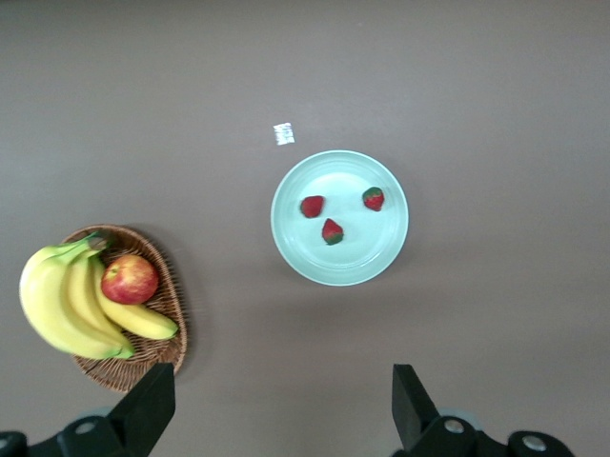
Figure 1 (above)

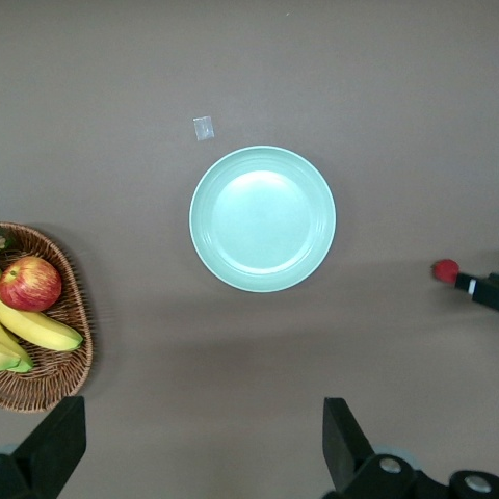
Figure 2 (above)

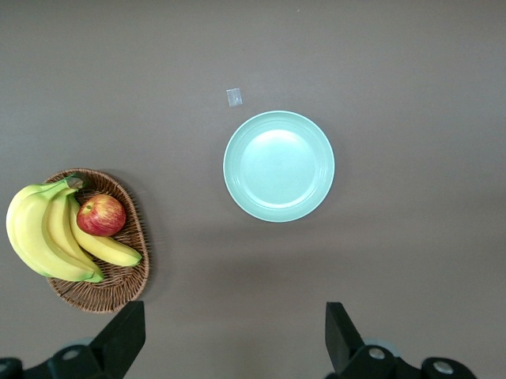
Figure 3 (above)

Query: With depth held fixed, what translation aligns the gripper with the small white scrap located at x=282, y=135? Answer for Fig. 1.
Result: 2.8 cm left, then 17.2 cm up
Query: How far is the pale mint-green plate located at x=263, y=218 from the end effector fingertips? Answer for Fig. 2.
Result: 41.7 cm
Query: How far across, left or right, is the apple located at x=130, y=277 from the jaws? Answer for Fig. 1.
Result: 25.0 cm left
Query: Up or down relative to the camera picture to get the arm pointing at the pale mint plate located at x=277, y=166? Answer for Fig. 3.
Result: up
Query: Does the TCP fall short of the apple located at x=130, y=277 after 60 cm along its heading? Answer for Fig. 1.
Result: no
